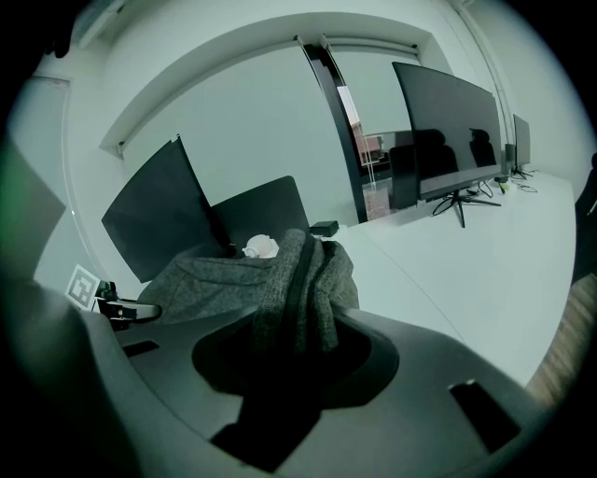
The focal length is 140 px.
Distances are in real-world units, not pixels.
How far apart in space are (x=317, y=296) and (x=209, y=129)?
832 millimetres

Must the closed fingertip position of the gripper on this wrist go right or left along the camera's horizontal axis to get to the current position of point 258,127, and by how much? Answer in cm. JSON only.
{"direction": "left", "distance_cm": 17.3}

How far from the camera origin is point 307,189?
2.141ft

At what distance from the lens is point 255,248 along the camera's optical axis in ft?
1.074

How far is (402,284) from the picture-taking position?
0.766 ft

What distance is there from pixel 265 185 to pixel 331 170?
1.147 ft

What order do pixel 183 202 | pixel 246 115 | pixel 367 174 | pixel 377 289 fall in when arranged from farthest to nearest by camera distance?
pixel 367 174
pixel 246 115
pixel 183 202
pixel 377 289

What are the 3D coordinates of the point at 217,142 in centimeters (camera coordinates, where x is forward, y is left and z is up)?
(54.5, 38.5, 45.0)

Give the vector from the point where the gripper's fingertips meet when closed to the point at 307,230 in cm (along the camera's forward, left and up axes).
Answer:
(41.2, -4.0, 7.7)

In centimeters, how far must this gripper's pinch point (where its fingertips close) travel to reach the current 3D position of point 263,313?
3.4

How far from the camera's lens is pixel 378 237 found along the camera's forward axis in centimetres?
40.8

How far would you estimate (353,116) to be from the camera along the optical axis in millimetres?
563

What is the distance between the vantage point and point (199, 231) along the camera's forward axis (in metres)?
0.357

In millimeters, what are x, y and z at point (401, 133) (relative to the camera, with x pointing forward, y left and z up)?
(601, -599, 597)

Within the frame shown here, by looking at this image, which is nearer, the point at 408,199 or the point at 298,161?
the point at 408,199

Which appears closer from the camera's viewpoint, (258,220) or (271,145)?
(258,220)

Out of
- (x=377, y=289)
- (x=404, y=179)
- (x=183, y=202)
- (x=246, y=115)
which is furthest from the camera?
(x=246, y=115)

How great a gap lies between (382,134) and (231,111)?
0.780 m

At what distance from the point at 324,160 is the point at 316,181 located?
0.107 meters

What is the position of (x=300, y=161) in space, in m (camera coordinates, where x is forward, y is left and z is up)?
(0.602, -0.011, 0.347)

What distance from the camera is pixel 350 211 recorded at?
0.703m

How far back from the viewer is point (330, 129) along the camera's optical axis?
0.551m

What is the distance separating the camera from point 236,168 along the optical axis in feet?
1.964

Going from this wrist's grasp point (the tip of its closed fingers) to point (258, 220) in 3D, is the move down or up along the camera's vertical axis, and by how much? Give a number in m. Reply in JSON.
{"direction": "up", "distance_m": 0.110}

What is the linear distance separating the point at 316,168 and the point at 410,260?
1.766 feet

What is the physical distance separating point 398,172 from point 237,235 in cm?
65.0

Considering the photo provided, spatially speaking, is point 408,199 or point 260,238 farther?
point 408,199
